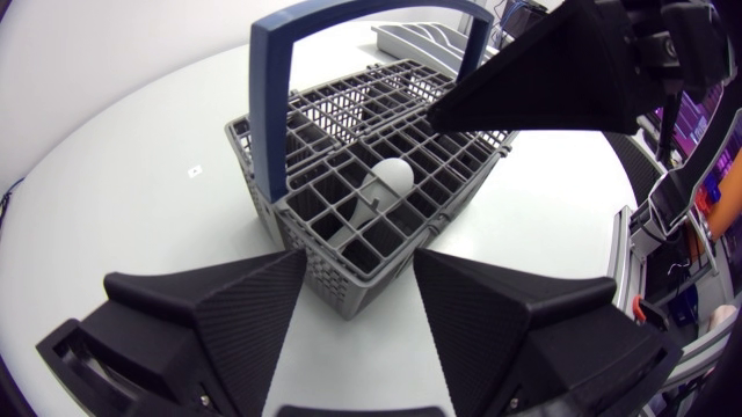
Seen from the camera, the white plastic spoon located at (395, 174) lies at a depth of 15 centimetres.
